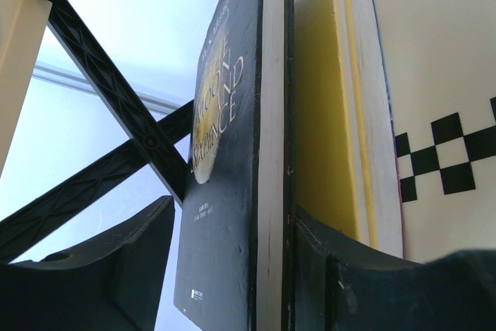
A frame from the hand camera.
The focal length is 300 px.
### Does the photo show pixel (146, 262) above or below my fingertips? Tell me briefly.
In the photo, pixel (146, 262) is below the fingertips.

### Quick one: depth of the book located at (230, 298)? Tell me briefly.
Approximately 4.3 inches.

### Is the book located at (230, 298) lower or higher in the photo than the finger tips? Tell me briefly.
The book located at (230, 298) is lower in the photo.

